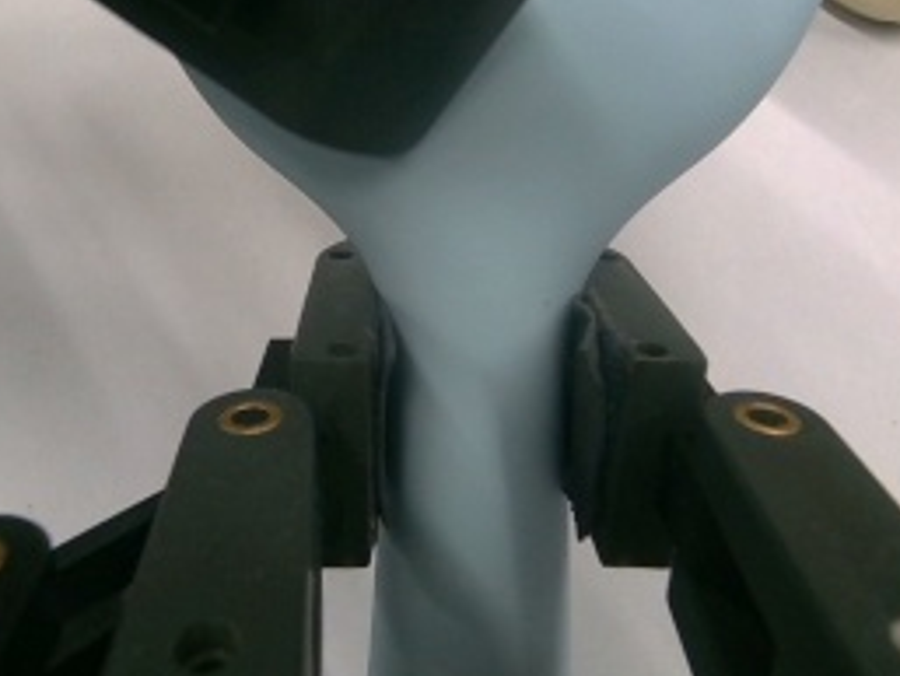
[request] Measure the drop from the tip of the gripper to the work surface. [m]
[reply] 0.063 meters.
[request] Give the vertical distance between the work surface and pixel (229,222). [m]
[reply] 0.000 meters.
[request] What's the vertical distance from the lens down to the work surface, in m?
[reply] 0.160 meters.
